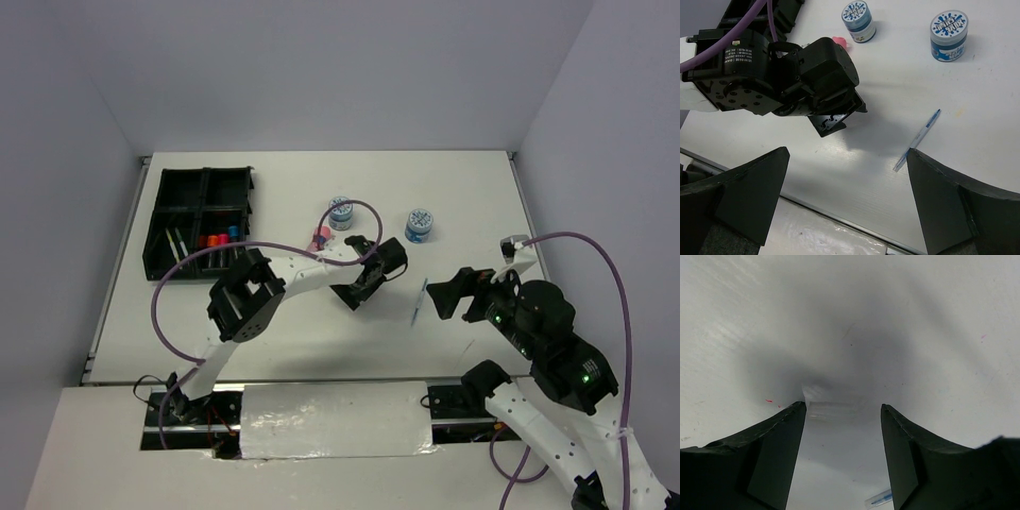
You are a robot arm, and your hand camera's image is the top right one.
How far the fingers are from the grey-blue pen near (917, 139) (millimeters)? Answer in a sentence. The gap is 272 mm.
